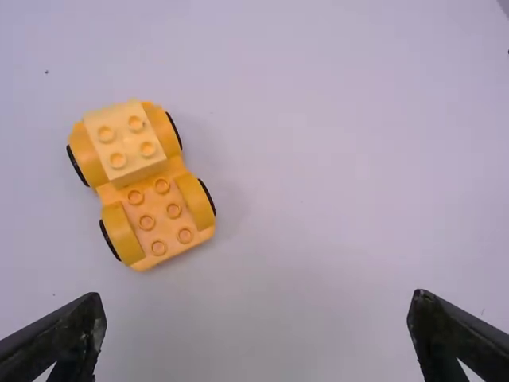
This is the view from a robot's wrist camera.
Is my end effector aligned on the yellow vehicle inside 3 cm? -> no
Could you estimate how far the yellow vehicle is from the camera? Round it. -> about 18 cm
